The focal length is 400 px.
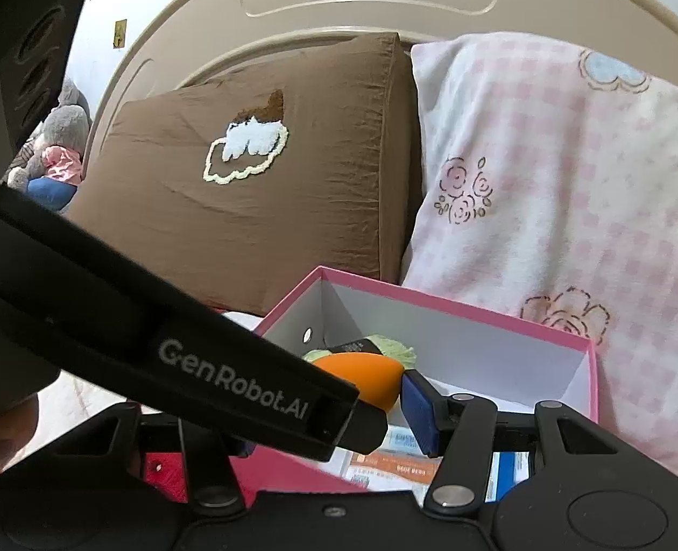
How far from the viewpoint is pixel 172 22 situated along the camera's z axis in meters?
0.636

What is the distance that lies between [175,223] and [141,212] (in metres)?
0.079

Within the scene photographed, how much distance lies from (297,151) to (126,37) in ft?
2.808

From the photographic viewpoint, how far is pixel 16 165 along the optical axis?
951 millimetres

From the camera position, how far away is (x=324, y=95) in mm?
437

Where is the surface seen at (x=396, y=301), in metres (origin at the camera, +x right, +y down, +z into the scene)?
(0.057, 0.025, 0.389)

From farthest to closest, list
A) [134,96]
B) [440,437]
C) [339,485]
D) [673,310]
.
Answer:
1. [134,96]
2. [673,310]
3. [339,485]
4. [440,437]

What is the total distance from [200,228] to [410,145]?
28.9 cm

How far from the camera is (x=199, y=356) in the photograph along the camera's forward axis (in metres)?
0.061

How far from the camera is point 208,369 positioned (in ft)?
0.203

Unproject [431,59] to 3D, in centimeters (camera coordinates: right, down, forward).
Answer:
(10.3, -24.1, 39.2)

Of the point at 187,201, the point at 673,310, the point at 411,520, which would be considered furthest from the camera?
the point at 187,201

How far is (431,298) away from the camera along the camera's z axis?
36.9 cm

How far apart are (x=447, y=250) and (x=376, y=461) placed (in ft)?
0.727

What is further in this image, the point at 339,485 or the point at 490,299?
the point at 490,299

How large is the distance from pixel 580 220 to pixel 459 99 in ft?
0.553

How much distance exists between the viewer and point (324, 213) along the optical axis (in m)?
0.444

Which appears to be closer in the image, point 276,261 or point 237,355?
point 237,355

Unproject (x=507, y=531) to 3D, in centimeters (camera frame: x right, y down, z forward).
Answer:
(2.5, 3.7, 4.6)

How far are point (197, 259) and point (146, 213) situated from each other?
12.8 cm

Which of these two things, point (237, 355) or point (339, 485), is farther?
point (339, 485)

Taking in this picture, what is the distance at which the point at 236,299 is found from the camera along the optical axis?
514 mm

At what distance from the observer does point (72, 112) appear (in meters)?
0.971
